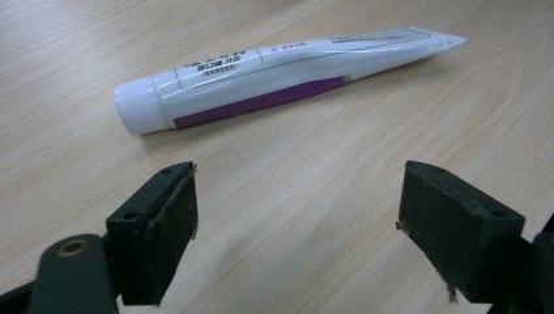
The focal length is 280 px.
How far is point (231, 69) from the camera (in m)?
0.145
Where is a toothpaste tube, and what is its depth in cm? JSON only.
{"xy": [275, 79], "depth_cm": 15.3}
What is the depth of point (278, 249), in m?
0.126
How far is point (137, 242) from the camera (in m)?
0.063
